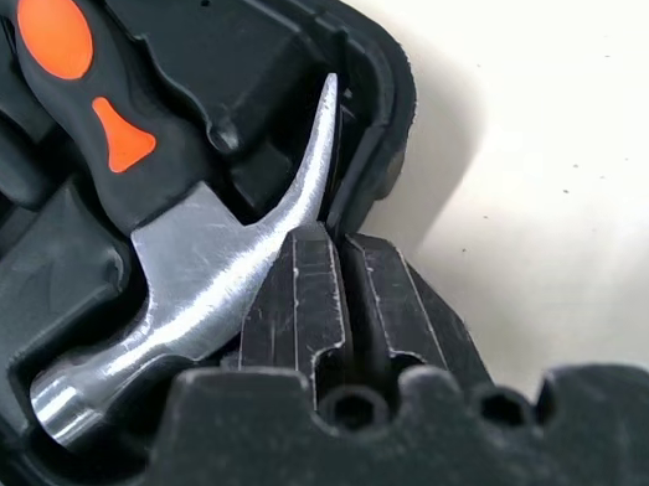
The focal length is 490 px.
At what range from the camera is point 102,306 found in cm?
10.7

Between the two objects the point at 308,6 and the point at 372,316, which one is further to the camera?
the point at 308,6

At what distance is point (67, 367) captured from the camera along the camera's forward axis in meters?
0.10

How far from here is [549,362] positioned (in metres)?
0.11

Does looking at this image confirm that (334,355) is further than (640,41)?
No

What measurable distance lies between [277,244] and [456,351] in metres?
0.05

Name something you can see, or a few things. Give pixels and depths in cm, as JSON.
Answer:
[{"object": "hammer", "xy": [181, 243], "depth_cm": 10.3}]

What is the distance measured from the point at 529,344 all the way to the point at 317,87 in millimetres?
78

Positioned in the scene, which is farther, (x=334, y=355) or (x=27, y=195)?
(x=27, y=195)

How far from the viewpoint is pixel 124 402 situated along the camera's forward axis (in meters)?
0.10

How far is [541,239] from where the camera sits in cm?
11.6

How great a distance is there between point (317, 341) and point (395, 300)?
0.01 metres

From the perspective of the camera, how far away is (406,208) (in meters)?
0.13

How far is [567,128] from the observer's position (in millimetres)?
120

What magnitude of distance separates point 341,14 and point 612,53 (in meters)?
0.07

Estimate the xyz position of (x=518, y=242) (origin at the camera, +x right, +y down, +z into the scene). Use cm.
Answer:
(4.5, 0.0, 11.7)

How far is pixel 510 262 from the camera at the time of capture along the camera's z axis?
0.12m

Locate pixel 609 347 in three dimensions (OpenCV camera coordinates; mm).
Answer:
(62, 23, 110)
